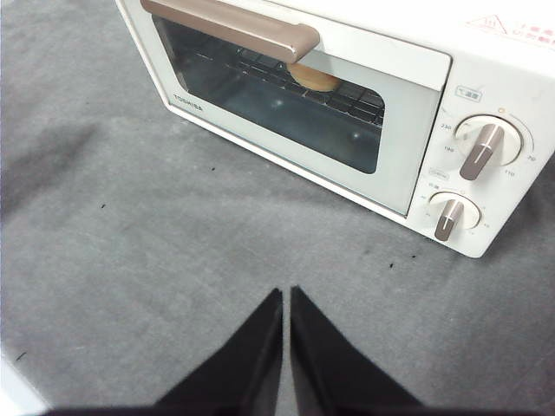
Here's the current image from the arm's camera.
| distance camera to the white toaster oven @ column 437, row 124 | 9.5 inches |
